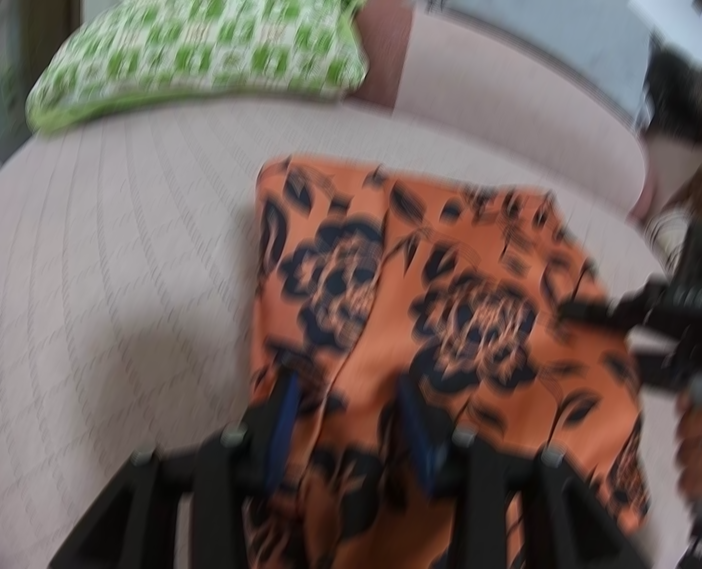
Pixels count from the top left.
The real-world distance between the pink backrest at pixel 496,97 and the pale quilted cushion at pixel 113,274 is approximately 23 inches.
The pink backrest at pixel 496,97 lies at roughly 16 inches from the camera.
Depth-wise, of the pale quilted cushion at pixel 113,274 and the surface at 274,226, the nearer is the surface at 274,226.
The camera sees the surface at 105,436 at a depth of 4 inches.
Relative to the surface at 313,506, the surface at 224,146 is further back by 7 inches.
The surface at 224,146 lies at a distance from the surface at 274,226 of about 8 inches.
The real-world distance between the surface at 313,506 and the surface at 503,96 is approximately 23 inches.
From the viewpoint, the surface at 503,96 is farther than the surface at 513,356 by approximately 11 inches.
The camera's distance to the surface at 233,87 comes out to 12 inches.
